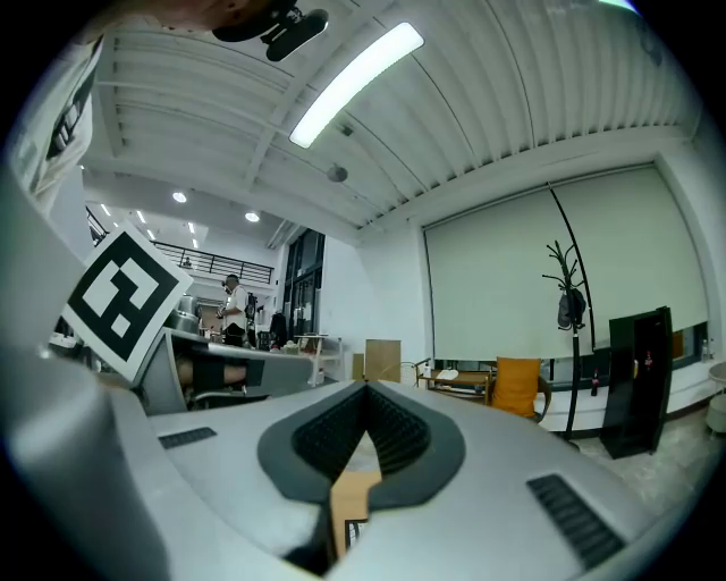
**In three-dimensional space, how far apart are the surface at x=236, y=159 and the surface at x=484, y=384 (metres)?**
3.36 metres.

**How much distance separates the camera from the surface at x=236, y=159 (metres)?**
1.37 metres.

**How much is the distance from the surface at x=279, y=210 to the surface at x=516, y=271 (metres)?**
2.98 metres.

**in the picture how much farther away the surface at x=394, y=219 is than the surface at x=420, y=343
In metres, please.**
0.47 metres.

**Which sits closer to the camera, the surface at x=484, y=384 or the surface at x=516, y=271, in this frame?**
The surface at x=484, y=384.

